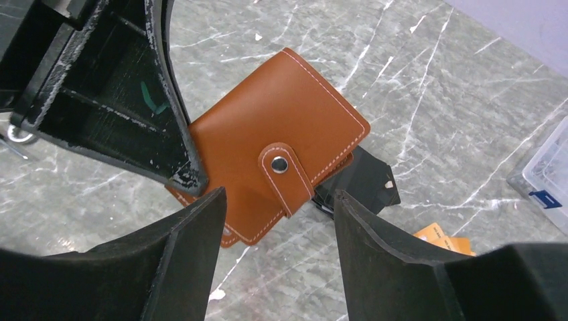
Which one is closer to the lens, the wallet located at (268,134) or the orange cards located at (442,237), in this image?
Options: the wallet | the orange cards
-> the wallet
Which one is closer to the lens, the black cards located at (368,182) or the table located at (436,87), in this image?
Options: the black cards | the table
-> the black cards
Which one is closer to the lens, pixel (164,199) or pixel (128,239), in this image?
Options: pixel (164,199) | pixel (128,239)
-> pixel (128,239)
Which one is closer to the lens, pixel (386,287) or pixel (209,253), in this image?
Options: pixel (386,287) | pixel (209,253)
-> pixel (386,287)
